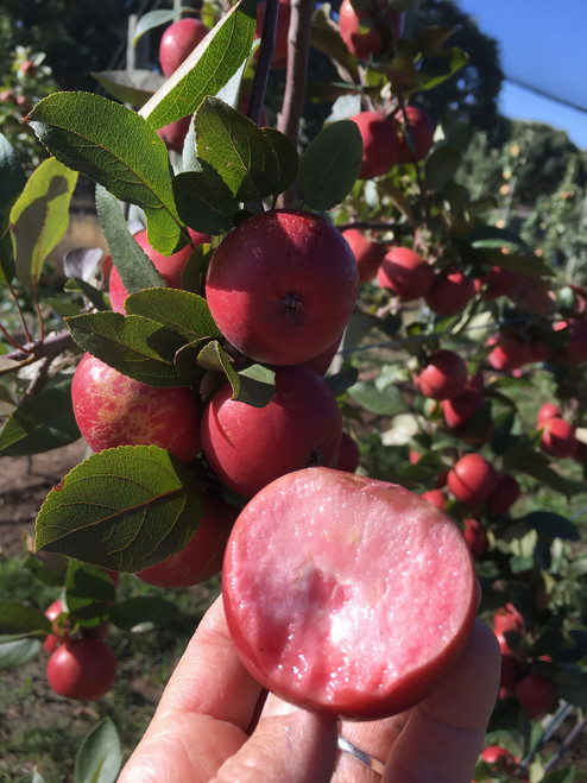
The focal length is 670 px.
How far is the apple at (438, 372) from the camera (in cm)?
44.1
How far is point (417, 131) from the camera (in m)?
0.391
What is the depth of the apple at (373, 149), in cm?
33.9
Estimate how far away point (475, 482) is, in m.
0.420
